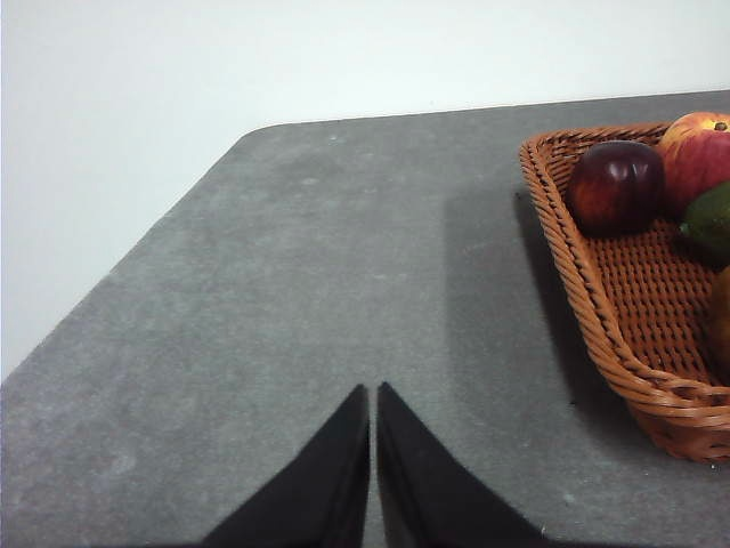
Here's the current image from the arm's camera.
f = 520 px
### How far does the camera sit from the basket at 616,331?
21.4 centimeters

### How far does the camera sit from the red fruit at 696,153?
33.7 centimeters

### How far does the camera sit from pixel 329,228?
45.3 centimeters

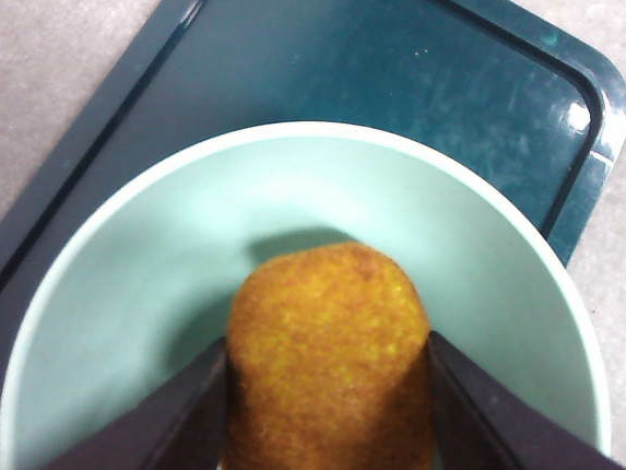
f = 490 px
### How far does the camera sit from the orange-yellow fruit at 328,362?
10.2 centimeters

### How far does the camera sit from pixel 175,284?
14.0 centimeters

### How far does the camera sit from the teal-green bowl at 138,284?
12.7 centimeters

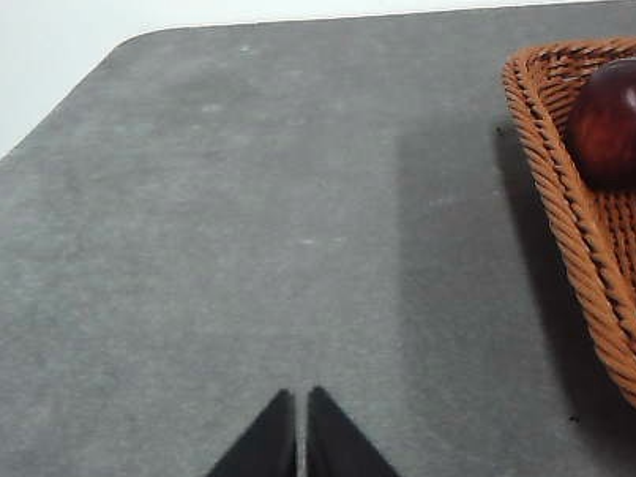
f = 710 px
### How far does the camera sit from pixel 370,348?
30.6 centimeters

### How far does the camera sit from pixel 11,379?
30.7 centimeters

### How far does the camera sit from pixel 258,300?
34.0 centimeters

